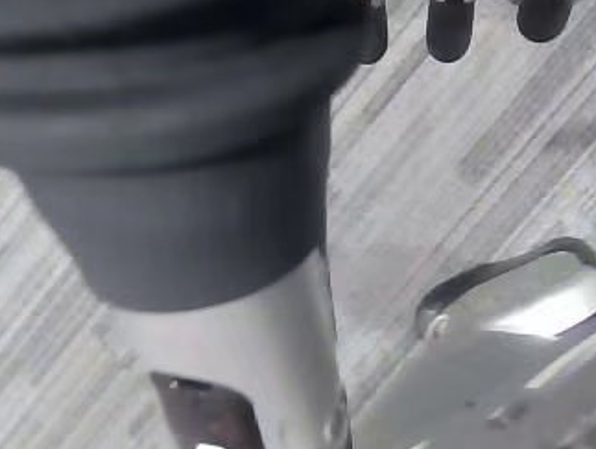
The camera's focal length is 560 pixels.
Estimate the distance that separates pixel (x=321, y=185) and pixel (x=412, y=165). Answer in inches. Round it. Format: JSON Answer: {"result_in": 21}
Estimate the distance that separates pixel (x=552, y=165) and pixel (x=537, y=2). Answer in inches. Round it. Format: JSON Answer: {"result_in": 17}
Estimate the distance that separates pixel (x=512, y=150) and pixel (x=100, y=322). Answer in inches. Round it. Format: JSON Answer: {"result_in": 20}
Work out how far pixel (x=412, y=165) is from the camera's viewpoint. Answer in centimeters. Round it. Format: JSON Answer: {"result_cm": 58}
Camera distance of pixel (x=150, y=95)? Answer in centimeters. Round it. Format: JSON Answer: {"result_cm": 5}
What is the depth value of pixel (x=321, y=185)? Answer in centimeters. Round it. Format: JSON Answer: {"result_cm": 7}
